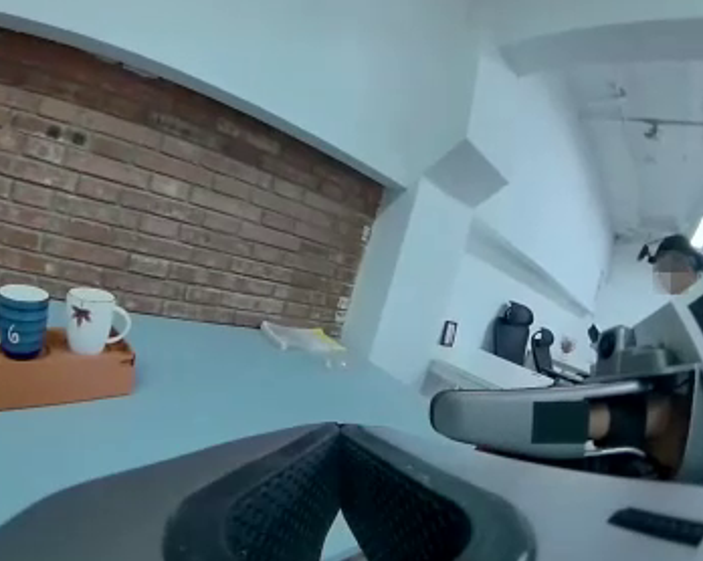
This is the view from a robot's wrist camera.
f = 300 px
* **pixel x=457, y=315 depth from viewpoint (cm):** 186.8
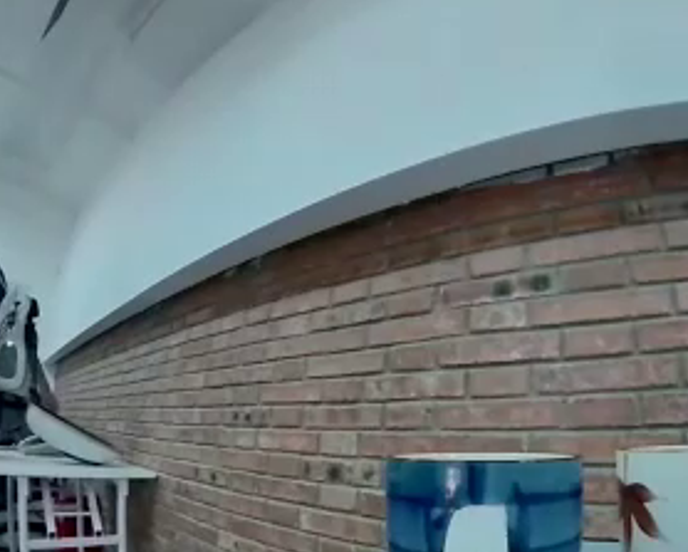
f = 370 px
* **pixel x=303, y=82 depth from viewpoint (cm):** 120.4
